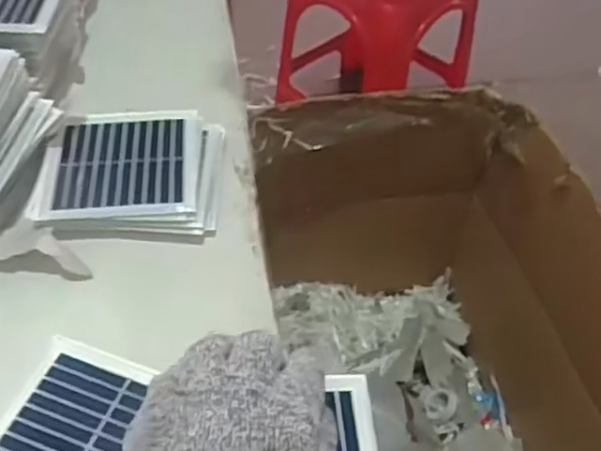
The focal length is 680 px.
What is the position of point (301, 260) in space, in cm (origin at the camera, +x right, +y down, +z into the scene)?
(0.1, 5.8, 113.6)

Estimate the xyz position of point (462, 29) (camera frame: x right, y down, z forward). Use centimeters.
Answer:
(38.4, -46.5, 162.2)

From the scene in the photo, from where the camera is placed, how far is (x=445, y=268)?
117.3 centimetres

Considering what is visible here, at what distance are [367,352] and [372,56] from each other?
2.136 ft

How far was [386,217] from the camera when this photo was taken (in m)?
1.108

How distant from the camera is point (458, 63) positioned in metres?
1.687

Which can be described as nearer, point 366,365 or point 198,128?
point 198,128

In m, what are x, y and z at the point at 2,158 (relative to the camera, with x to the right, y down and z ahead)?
(-0.179, -0.040, 0.399)

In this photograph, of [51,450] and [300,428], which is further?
[51,450]

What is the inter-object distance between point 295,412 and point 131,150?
22.7cm

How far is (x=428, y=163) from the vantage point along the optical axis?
1026mm

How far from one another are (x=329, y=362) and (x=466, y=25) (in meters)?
0.937

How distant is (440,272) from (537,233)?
0.994ft

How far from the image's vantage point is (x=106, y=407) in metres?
0.325

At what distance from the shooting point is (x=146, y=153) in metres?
0.431

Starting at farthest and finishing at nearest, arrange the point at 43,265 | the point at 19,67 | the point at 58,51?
the point at 58,51 → the point at 19,67 → the point at 43,265

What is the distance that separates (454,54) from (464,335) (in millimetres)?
818

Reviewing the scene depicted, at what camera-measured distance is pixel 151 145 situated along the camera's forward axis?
43.5 cm

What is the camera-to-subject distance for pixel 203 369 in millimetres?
282

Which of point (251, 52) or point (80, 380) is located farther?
point (251, 52)

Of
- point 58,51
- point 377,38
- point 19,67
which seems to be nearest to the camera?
point 19,67

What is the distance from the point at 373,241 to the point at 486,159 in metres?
0.230

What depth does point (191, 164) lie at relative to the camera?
0.426 m
